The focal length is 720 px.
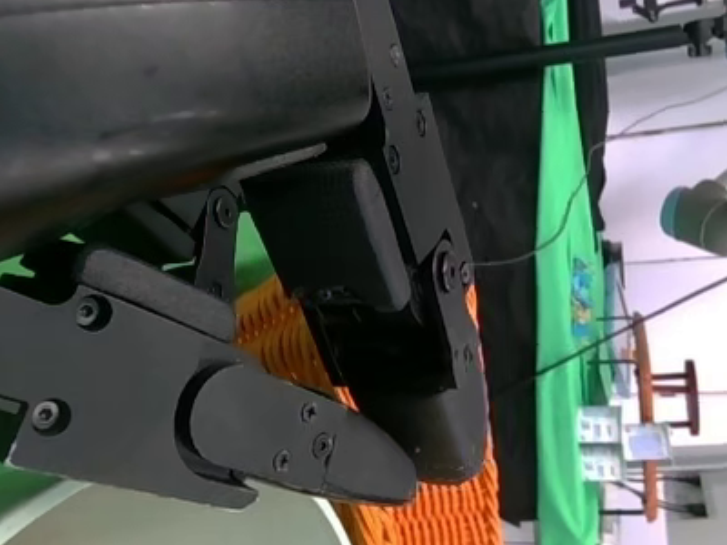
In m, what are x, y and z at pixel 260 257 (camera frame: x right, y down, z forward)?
(-0.050, -0.007, 0.354)

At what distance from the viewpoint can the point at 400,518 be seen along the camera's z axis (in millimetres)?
411

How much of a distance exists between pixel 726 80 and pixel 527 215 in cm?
108.1

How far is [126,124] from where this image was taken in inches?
2.81

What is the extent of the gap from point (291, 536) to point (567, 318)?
0.788m

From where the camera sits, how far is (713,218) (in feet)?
4.581

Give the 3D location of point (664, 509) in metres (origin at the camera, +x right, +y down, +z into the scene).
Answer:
(0.603, 0.475, 1.374)

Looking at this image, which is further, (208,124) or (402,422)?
(402,422)

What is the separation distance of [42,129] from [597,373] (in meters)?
1.255

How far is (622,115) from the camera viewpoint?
1.799 meters

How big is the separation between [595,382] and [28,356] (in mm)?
1221

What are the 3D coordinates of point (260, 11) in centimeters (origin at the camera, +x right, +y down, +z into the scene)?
(-1.2, -3.0, 8.4)

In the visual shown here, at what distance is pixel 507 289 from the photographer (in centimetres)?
91.4

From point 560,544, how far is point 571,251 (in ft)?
1.323

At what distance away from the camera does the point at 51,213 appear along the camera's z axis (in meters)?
0.072

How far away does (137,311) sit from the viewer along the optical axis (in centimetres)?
9.4

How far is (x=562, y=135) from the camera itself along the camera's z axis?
926 mm

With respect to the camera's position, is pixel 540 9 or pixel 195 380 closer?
pixel 195 380

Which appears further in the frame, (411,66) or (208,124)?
(411,66)

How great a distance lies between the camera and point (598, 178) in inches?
50.95

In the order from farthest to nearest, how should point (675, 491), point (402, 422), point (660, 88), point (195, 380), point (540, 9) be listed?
point (660, 88) → point (675, 491) → point (540, 9) → point (402, 422) → point (195, 380)

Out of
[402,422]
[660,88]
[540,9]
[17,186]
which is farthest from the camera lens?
[660,88]

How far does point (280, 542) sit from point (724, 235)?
4.588 feet
